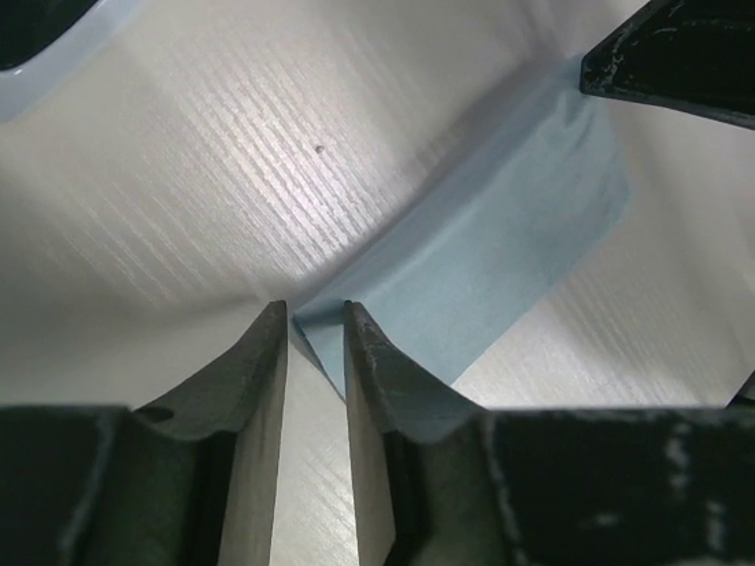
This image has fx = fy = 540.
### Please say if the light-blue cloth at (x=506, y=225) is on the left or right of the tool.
Right

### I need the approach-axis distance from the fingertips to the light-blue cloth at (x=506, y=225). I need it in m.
0.045 meters

